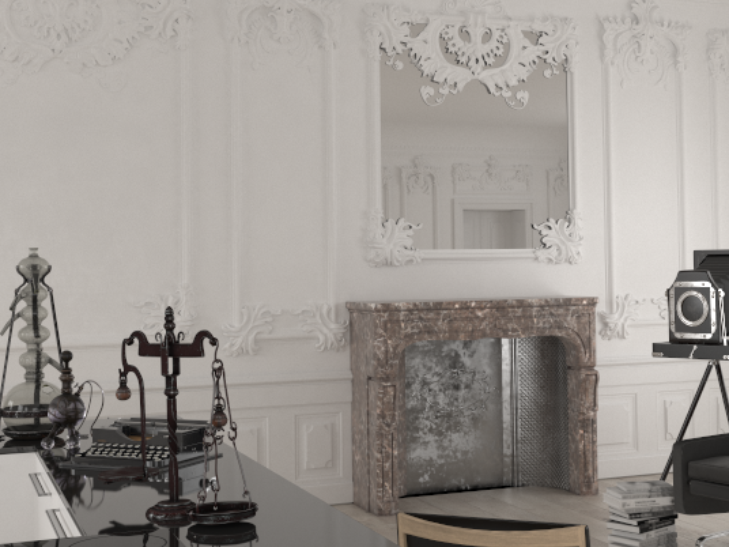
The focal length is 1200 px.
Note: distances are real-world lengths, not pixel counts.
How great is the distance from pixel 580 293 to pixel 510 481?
1.33m

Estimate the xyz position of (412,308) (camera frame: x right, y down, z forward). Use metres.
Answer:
(0.29, 0.20, 7.10)

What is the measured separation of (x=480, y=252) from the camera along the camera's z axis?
7.76 m

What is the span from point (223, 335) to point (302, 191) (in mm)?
994

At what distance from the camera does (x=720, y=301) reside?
20.5 ft

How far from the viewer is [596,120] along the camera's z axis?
317 inches

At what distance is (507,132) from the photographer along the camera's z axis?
7842 millimetres

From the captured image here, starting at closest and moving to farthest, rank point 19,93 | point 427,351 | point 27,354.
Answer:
point 27,354
point 19,93
point 427,351

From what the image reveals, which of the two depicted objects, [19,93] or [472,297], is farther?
[472,297]

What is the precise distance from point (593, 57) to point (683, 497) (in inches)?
135

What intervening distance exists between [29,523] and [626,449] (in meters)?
5.01

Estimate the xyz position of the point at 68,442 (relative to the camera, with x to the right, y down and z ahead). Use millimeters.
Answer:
(-940, 538, 3932)

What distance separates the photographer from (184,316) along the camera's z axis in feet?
23.3

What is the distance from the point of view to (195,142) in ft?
23.5

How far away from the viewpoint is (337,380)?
7.43m

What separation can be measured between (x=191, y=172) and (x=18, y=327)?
130 centimetres

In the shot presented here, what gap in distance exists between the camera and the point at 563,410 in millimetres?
7711

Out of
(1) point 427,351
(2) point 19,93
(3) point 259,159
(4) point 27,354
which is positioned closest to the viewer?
(4) point 27,354

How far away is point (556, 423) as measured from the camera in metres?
7.77

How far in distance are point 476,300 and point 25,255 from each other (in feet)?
8.64

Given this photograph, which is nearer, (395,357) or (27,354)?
(27,354)

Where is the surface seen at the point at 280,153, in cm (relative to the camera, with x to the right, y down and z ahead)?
(-51, -73, 734)

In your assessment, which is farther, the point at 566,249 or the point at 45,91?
the point at 566,249
